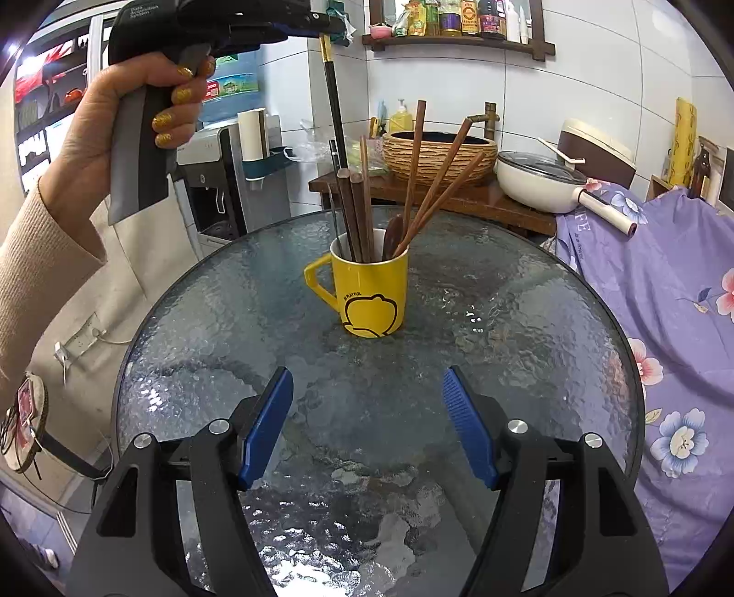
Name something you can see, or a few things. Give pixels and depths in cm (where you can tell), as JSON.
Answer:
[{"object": "lid", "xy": [541, 165], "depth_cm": 61.1}, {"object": "water dispenser", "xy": [215, 183]}, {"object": "dark spoon", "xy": [393, 239], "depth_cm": 25.5}, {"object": "round textured glass table", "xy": [230, 321]}, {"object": "black chopstick", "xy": [332, 105]}, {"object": "woven sink basin", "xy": [436, 152], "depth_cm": 69.5}]

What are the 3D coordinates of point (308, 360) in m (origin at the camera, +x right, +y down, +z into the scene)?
(-0.067, 0.074, 0.316)

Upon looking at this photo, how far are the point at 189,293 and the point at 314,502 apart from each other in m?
0.406

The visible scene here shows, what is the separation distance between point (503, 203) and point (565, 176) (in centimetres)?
20.5

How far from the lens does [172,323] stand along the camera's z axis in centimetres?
37.1

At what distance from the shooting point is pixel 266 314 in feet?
1.257

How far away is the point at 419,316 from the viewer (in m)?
0.368

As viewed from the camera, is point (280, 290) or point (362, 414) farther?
point (280, 290)

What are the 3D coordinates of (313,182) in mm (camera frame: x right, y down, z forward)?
(-184, -392, 905)

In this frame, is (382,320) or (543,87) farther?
(543,87)

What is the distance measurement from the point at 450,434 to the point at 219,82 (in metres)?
1.077

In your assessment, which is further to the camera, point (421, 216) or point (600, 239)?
point (600, 239)

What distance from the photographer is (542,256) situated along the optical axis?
1.569 feet

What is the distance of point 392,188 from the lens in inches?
31.24

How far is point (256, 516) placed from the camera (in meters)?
0.173

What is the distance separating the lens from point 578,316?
1.130 feet

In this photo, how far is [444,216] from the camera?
24.45 inches

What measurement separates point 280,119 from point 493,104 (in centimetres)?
79.0
